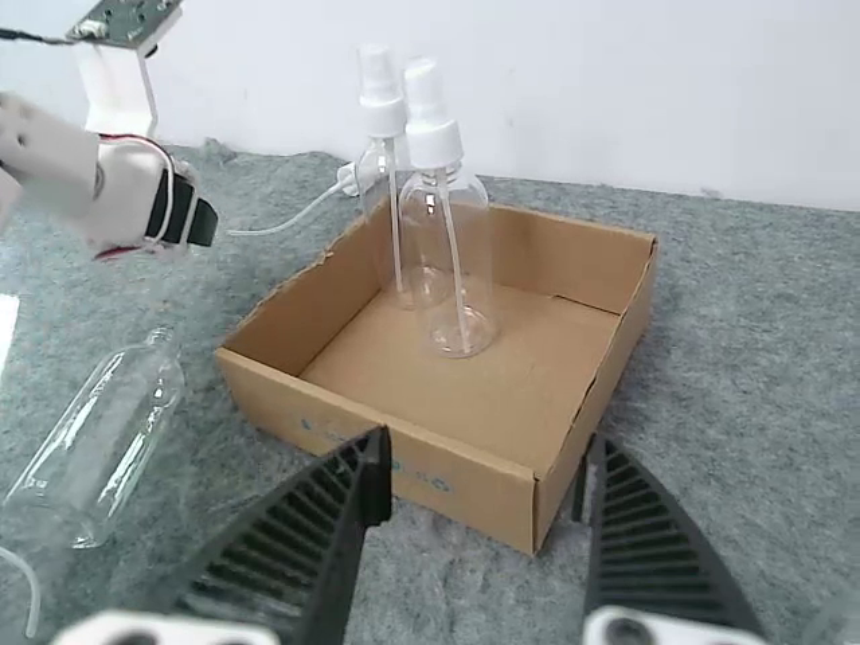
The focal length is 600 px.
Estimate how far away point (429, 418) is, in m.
0.375
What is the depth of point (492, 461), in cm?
25.4
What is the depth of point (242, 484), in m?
0.342
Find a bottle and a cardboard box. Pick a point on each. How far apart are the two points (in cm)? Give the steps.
Bottle: pixel (444, 198), depth ≈ 34.5 cm
Cardboard box: pixel (327, 362), depth ≈ 41.7 cm
Offset in the image plane ≈ 12.7 cm
Depth offset = 41.7 - 34.5 = 7.2 cm
Straight-line distance = √(offset in the image plane² + depth offset²) = √(12.7² + 7.2²) = 14.6 cm
